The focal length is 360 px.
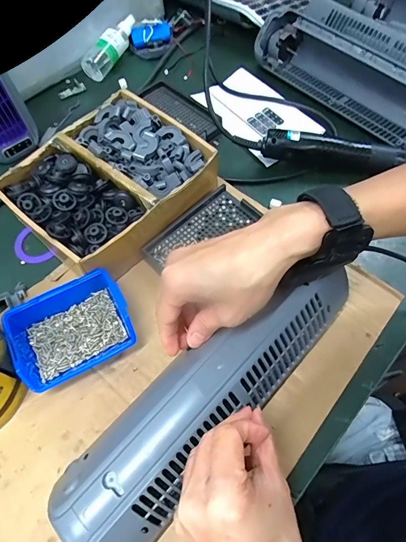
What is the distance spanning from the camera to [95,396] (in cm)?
35.1

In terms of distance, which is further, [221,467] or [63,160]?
[63,160]

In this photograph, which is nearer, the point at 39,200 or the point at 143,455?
the point at 143,455

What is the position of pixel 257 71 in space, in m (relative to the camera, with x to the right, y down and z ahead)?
(0.087, -0.317, 0.568)

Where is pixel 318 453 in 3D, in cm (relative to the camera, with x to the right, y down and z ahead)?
(10.5, 16.6, 32.5)

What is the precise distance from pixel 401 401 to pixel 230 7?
2.336 feet

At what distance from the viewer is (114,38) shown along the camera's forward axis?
57.6cm

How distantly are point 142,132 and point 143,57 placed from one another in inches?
11.25

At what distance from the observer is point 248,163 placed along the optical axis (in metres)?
0.50

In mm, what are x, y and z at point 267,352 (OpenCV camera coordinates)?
(53, 67, 294)

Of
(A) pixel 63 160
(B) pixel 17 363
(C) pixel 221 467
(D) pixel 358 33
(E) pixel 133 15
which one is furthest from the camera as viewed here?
(E) pixel 133 15

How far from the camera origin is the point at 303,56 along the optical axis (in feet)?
1.85

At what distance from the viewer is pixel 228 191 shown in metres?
0.45

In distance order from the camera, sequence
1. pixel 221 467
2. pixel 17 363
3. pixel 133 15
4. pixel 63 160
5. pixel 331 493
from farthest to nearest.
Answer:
pixel 133 15 → pixel 63 160 → pixel 331 493 → pixel 17 363 → pixel 221 467

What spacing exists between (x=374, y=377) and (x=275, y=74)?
471mm

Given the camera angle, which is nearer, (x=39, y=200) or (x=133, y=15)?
(x=39, y=200)

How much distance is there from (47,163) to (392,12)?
0.59m

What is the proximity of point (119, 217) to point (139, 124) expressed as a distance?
5.00 inches

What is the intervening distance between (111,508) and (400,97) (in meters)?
0.57

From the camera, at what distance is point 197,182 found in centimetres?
44.9

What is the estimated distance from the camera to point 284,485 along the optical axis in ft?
0.78

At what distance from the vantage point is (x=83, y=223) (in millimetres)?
374

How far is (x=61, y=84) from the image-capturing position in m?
0.58
